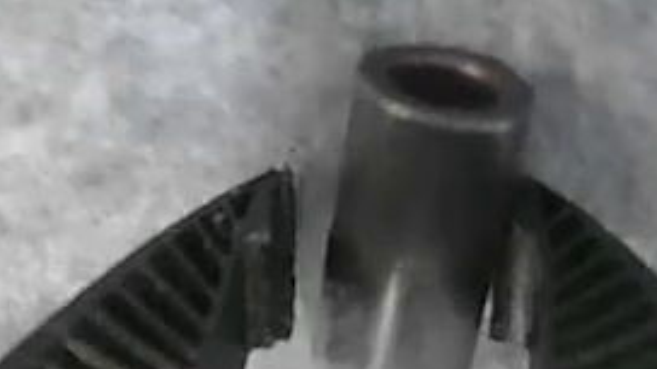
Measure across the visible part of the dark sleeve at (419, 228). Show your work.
True size ≈ 1.9 cm
Edges: (333, 214), (507, 244)
Apparent size = √((507 - 333)² + (244 - 214)²) = 177 px
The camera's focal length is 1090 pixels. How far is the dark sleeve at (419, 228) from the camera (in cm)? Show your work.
Depth = focal length × true size / apparent size = 1090 × 1.9 / 177 = 11.7 cm
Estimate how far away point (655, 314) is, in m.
0.101
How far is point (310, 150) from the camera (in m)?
0.125
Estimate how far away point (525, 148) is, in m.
0.123
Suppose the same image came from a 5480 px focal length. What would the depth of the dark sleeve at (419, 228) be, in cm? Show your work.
Depth = focal length × true size / apparent size = 5480 × 1.9 / 177 = 58.8 cm
